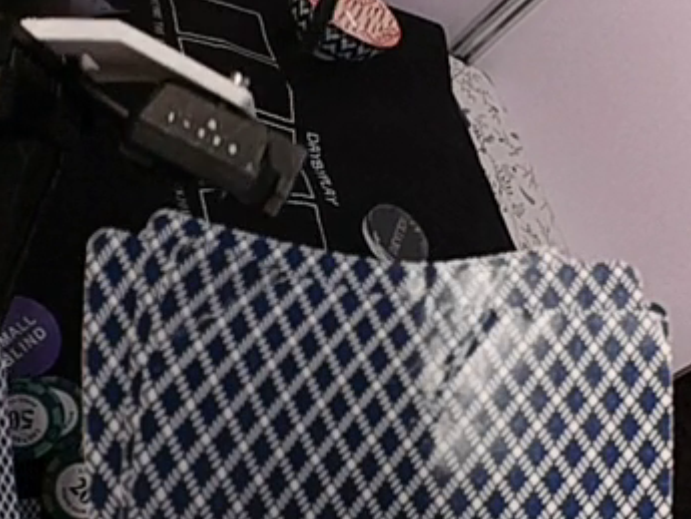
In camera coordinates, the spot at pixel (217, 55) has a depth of 0.54 m.
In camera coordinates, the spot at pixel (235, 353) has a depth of 0.06 m.
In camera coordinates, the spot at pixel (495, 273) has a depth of 0.08 m.
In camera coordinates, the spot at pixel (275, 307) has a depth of 0.07 m.
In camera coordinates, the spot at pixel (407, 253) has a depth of 0.54 m.
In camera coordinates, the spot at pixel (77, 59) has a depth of 0.19 m.
